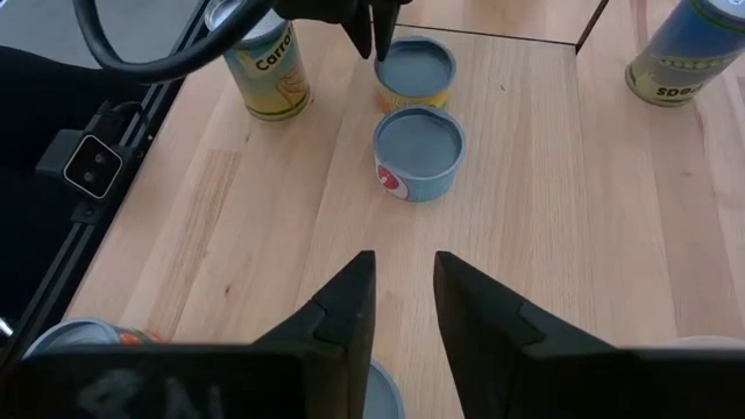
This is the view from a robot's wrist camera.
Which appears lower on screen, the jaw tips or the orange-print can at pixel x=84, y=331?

In the photo, the orange-print can at pixel x=84, y=331 appears lower than the jaw tips.

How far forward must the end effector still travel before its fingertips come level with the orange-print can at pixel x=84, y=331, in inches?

About 3.9 in, forward only.

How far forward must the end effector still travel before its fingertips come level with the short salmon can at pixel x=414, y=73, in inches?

About 8.8 in, forward only.

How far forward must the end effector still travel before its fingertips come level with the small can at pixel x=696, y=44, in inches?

About 9.8 in, forward only.

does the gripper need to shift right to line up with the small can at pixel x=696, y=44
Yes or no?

Yes

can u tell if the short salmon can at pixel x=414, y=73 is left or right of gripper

Confirmed: right.

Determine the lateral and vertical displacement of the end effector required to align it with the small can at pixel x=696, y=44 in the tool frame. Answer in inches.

You'd move 10.4 in to the right and 2.9 in up.

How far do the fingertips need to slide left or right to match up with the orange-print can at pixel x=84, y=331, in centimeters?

My estimate is 19.3 cm to the left.

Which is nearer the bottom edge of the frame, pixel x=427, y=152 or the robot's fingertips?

The robot's fingertips are closer to the bottom edge than pixel x=427, y=152.

